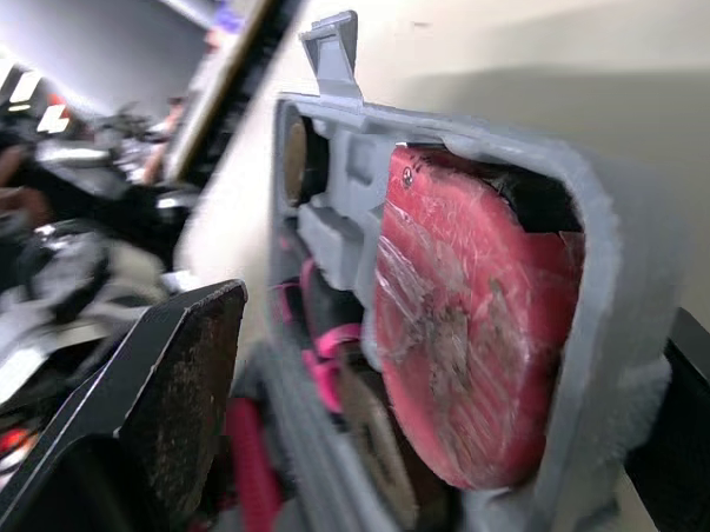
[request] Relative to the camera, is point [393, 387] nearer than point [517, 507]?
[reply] Nope.
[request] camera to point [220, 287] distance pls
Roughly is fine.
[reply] Roughly 9 cm.
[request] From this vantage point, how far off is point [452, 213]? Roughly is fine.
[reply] Roughly 8 cm.
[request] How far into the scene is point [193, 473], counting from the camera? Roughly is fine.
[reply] Roughly 7 cm.
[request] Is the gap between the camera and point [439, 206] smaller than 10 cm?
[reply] Yep.
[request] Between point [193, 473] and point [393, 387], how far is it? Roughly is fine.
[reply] Roughly 5 cm.
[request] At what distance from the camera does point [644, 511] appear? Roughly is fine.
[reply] Roughly 8 cm.
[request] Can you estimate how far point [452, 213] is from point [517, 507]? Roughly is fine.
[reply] Roughly 5 cm.
